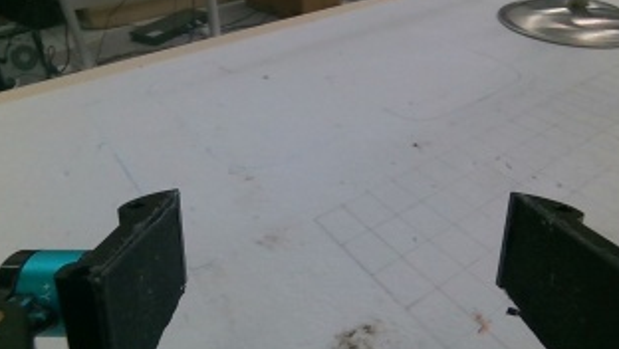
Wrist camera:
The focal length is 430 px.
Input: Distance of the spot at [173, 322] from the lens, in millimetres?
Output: 187 mm
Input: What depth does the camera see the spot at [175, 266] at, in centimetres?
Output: 9.3 cm
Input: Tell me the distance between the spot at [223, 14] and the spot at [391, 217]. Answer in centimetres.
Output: 243.9 cm
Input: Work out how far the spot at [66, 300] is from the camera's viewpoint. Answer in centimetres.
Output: 6.3 cm
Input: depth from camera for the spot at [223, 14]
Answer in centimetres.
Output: 243.9 cm
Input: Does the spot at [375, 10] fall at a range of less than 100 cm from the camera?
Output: yep
